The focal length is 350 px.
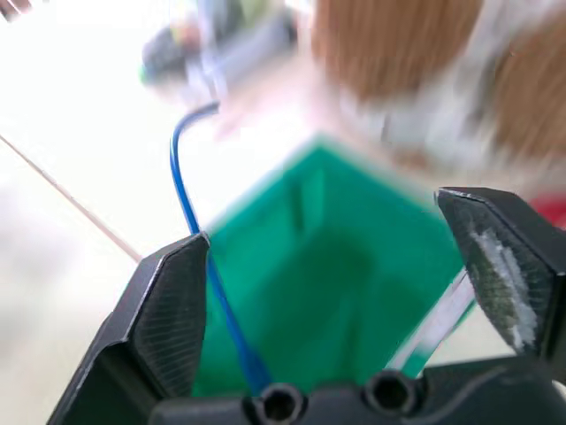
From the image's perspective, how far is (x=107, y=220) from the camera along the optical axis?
29.6 centimetres

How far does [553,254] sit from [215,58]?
0.331 meters

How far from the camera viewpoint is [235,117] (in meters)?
0.317

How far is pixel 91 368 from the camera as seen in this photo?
0.057 m

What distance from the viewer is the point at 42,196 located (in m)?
0.313

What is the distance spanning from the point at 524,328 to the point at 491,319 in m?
0.012

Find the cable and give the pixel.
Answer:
(190,221)

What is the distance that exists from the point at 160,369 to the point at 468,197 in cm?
7.9

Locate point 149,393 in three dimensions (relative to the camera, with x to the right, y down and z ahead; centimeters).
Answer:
(-2.5, 3.5, 6.6)

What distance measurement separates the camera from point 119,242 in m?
0.286

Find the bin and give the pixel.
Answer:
(354, 300)

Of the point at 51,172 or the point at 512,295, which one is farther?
the point at 51,172

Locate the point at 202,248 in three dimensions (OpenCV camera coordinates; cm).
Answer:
(-2.1, 1.0, 9.9)

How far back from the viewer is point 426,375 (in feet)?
0.180

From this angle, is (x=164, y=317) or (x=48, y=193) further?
(x=48, y=193)

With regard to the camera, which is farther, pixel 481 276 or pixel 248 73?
pixel 248 73

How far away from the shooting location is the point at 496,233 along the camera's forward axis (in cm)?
7.4

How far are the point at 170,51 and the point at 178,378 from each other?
1.084 ft

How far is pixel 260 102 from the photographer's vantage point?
32.6cm
